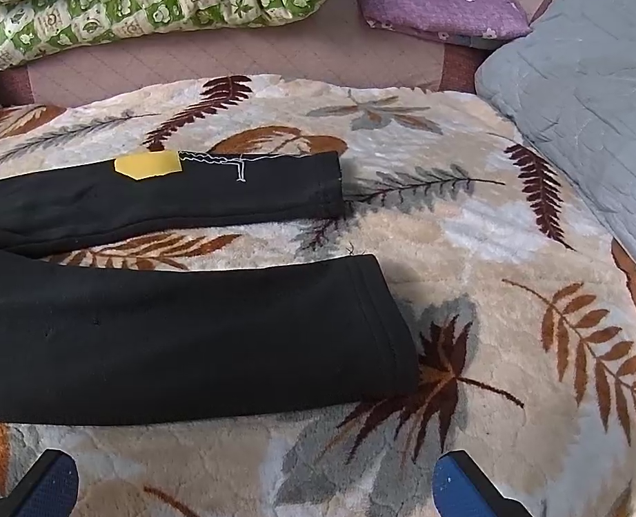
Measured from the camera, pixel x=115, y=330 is 217 mm away.
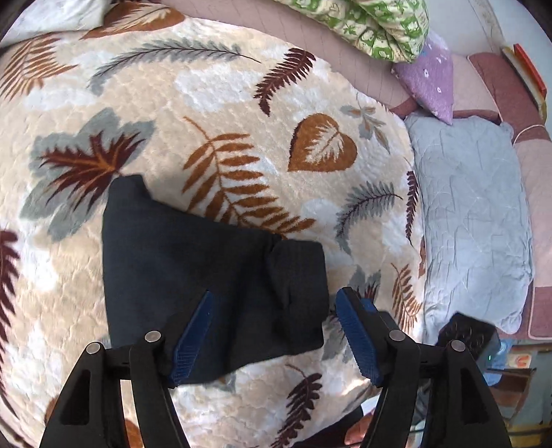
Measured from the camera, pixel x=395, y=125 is 486 mm away.
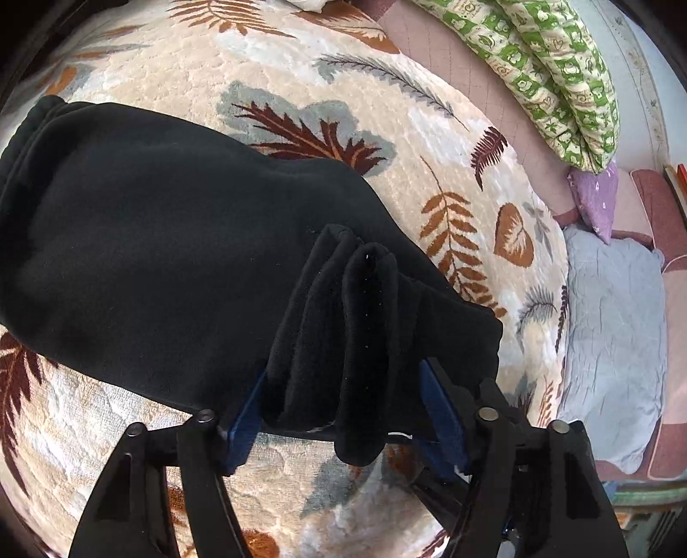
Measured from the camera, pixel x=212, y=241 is 130 mm away.
